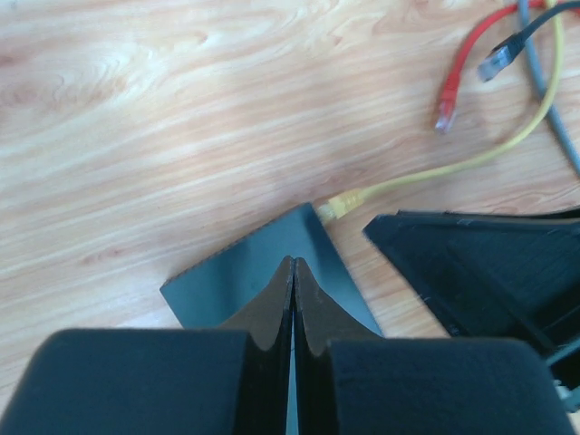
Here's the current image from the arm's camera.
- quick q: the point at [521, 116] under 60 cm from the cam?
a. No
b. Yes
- b
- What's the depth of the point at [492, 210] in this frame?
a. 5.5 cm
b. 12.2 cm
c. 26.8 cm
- c
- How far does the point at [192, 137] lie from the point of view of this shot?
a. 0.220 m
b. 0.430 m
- a
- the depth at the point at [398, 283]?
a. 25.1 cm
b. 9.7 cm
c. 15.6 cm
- a
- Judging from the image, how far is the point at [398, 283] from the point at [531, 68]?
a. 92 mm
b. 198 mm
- b
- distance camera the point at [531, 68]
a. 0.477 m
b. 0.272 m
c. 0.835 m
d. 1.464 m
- b
